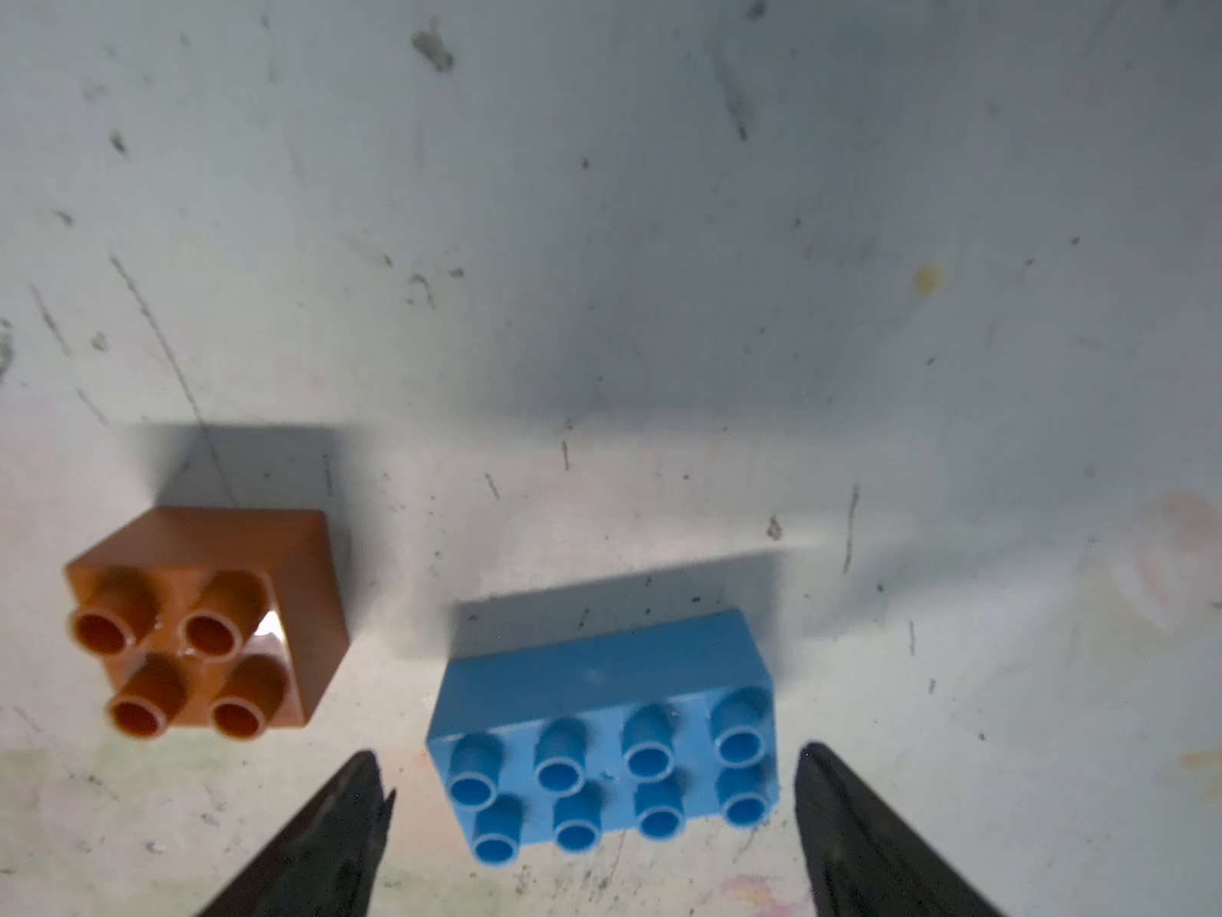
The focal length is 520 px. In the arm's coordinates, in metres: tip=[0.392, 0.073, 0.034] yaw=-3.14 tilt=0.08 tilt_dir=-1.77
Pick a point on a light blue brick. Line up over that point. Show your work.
Light blue brick: pixel (603, 755)
Spot straight below the gripper: (580, 767)
Gap right in the image ≈ 0.004 m
Gap up in the image ≈ -0.001 m
Image right, in the arm's axes = (cos(yaw), sin(yaw)) = (cos(-3.14), sin(-3.14)) = (-1.000, -0.002)
Image up, in the arm's axes = (-sin(yaw), cos(yaw)) = (0.002, -1.000)
Move = gap right × image right + gap up × image up = 0.004 × (-1.000, -0.002) + (-0.001) × (0.002, -1.000) = (-0.004, 0.001) m
Target = tip + move = (0.392, 0.073) + (-0.004, 0.001) = (0.388, 0.074) m
Length of the move = √((-0.004)² + 0.001²) = 0.004 m
Lined up before the move (within 0.02 m)? 0.004 < 0.02, so yes
